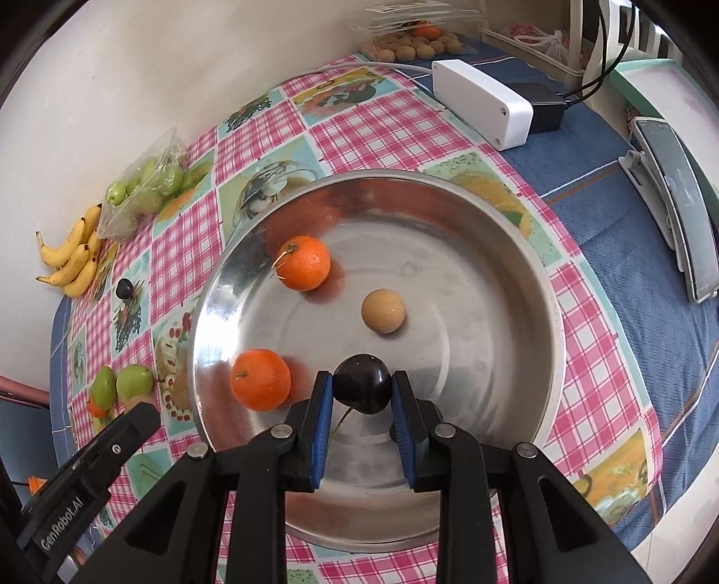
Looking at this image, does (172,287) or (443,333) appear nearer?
(443,333)

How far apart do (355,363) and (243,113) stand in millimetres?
431

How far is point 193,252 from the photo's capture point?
0.831 feet

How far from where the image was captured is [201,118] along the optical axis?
327mm

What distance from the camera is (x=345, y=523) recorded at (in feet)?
0.408

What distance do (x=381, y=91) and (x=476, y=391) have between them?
31.7cm

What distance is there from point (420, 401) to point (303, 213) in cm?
15.4

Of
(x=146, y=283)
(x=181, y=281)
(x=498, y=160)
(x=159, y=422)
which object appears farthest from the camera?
(x=146, y=283)

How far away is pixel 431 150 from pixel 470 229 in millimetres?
102

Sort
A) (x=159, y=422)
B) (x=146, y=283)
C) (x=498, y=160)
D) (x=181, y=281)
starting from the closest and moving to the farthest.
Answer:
(x=159, y=422)
(x=498, y=160)
(x=181, y=281)
(x=146, y=283)

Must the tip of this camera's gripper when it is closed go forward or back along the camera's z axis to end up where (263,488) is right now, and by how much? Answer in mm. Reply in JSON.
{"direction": "back", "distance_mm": 75}

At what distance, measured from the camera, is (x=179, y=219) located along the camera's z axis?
28.0cm

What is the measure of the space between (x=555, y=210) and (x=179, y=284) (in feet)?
1.162

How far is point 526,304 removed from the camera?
0.430 feet

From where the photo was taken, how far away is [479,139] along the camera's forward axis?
19.6 centimetres

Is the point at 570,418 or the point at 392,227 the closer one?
the point at 570,418

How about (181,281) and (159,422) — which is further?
(181,281)

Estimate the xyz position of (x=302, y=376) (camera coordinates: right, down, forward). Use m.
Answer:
(-0.037, 0.046, 0.180)

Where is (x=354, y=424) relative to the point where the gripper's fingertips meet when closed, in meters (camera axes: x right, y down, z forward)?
(-0.003, 0.035, 0.032)

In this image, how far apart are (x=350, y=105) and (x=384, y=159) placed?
11.0 centimetres

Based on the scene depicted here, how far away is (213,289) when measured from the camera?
0.185 metres

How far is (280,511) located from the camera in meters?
0.050

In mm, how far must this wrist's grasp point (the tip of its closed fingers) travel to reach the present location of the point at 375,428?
47

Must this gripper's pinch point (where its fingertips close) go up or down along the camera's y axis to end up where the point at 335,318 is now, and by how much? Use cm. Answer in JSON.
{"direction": "up", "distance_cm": 3.0}

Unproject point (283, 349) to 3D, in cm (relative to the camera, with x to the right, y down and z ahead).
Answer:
(-5.3, 2.9, 19.0)

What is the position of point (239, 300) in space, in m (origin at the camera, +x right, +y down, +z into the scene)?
(-0.092, -0.006, 0.199)

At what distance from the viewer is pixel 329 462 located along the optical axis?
6.20 inches
